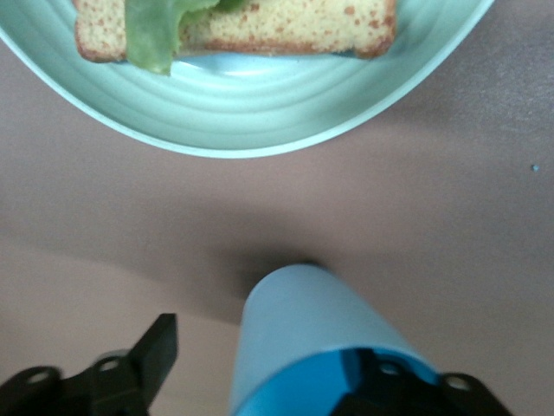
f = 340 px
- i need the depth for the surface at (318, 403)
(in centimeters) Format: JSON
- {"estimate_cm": 16.2}
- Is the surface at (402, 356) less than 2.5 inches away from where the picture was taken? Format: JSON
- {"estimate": false}
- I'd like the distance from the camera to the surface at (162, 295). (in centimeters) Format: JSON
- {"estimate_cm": 20.4}
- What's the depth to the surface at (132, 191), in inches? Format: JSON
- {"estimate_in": 6.9}
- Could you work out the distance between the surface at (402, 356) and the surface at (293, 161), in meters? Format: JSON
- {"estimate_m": 0.092}
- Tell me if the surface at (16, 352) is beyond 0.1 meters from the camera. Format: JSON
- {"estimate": true}
